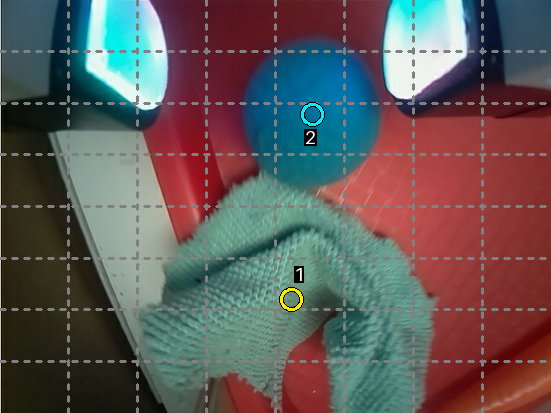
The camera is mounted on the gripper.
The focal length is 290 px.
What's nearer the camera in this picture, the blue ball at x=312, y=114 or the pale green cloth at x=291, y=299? The blue ball
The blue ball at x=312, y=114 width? About 3.8 cm
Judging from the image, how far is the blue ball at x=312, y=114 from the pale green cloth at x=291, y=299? About 5.9 cm
